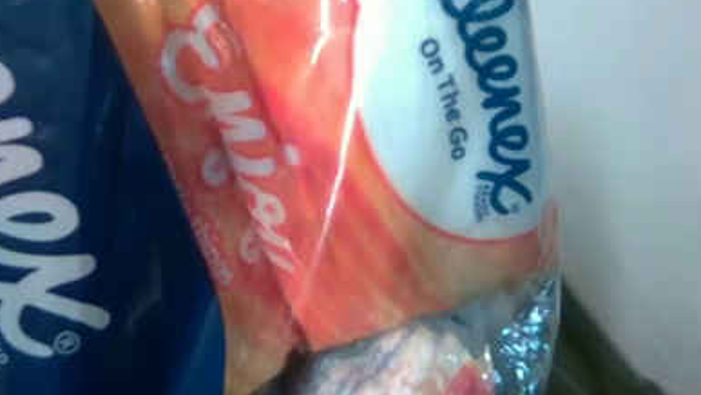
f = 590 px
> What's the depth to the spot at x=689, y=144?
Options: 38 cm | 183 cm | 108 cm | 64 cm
38 cm
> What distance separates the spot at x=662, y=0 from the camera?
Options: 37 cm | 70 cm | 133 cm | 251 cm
37 cm
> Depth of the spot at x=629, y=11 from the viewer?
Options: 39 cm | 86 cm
39 cm
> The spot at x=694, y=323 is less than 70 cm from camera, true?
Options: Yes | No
Yes
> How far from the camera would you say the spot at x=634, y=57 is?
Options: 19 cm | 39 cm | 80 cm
39 cm
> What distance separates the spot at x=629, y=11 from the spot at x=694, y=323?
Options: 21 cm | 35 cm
21 cm
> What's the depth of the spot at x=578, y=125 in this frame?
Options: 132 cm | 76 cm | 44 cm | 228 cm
44 cm
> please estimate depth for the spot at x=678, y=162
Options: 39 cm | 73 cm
39 cm
